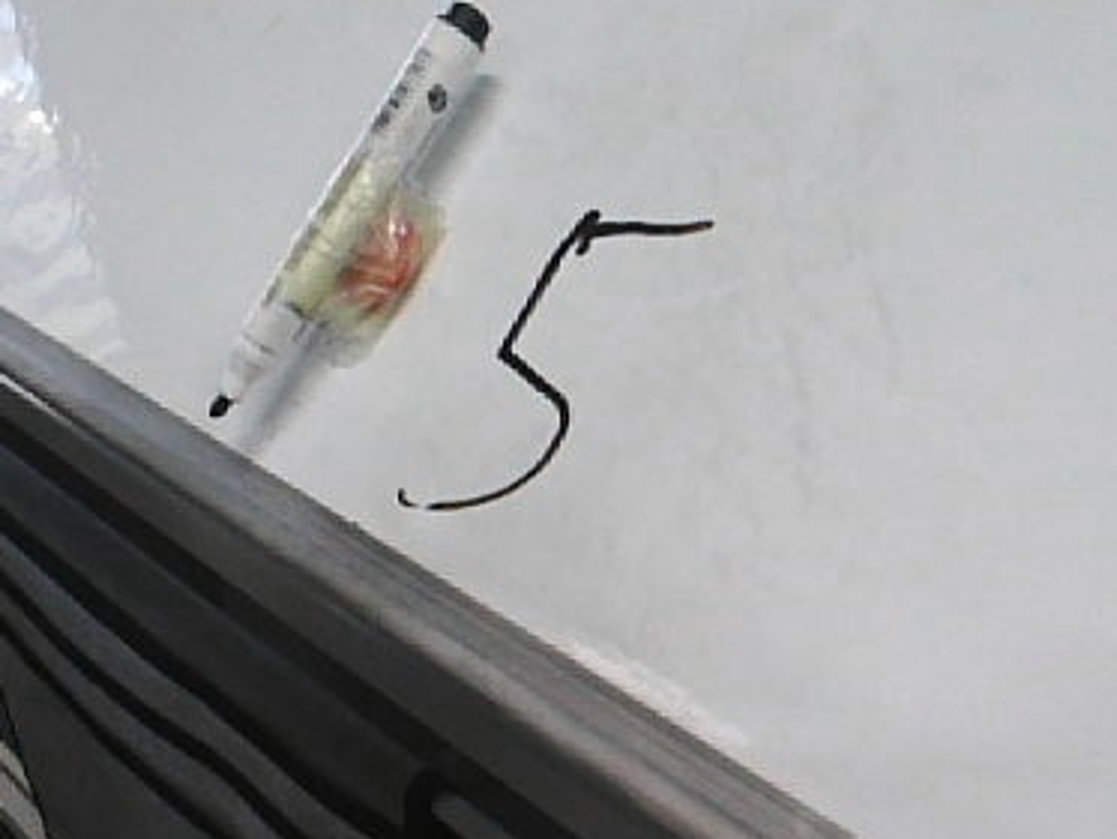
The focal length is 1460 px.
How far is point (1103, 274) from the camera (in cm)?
28.8
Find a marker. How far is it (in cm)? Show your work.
Location: (444, 55)
Opposite edges: (222, 415), (477, 9)
Apparent span = √((477 − 222)² + (415 − 9)²) = 479 px
Real span ≈ 13.0 cm
Depth = focal length × real span ÷ apparent span = 1460 × 13.0 ÷ 479 = 39.6 cm
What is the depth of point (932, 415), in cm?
30.2
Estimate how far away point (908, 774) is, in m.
0.28
